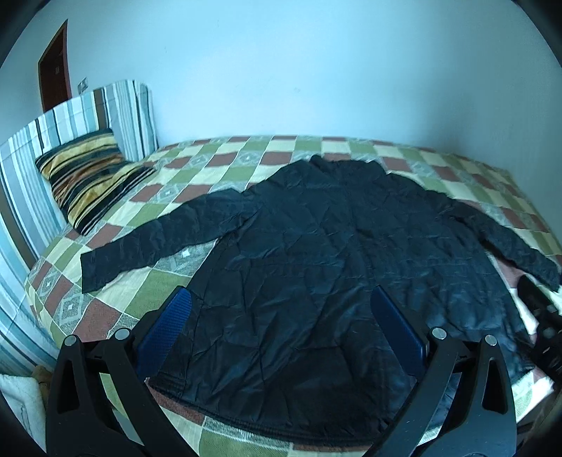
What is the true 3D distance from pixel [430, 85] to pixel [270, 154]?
29.6 inches
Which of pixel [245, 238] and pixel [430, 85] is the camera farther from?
pixel [430, 85]
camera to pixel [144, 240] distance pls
15.4 inches
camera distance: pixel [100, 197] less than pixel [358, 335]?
no
